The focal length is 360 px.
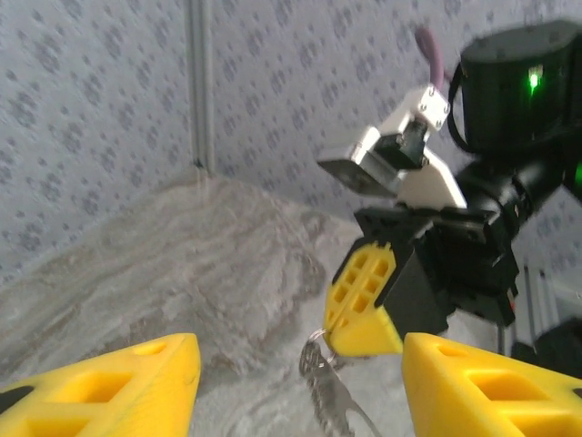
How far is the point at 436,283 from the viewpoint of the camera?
8.16 inches

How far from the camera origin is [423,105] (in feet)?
0.59

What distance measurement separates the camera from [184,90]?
794 millimetres

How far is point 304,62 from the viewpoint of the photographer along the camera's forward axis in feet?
2.28

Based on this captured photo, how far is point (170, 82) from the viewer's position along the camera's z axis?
0.75 m

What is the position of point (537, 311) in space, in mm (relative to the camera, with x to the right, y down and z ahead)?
(422, 161, 615)

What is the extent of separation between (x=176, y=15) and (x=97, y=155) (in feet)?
1.03

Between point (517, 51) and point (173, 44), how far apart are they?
2.262ft

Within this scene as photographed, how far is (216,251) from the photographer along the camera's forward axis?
644mm

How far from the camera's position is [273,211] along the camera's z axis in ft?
2.48

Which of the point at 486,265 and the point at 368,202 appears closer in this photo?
the point at 486,265

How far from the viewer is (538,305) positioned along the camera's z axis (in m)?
0.63

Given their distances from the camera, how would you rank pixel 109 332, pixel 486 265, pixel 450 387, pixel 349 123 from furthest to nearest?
pixel 349 123, pixel 109 332, pixel 486 265, pixel 450 387

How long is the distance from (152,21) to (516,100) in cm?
66.3

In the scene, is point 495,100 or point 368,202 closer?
point 495,100

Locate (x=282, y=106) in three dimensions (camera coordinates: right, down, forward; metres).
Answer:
(-0.028, -0.242, 0.765)

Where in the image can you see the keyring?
(329, 393)

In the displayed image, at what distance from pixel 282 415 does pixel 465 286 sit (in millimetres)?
323
